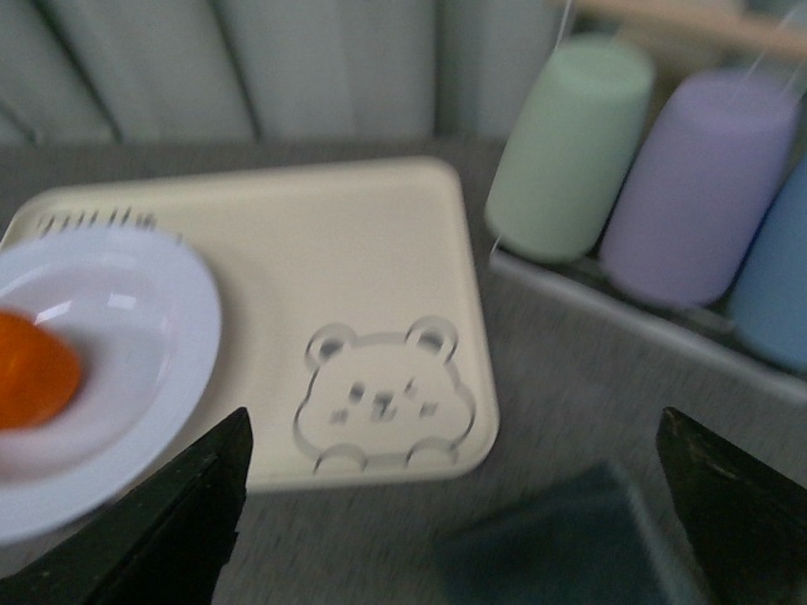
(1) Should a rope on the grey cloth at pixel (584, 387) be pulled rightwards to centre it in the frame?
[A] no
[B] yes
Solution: [A] no
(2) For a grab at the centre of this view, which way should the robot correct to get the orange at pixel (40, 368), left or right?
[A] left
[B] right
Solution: [A] left
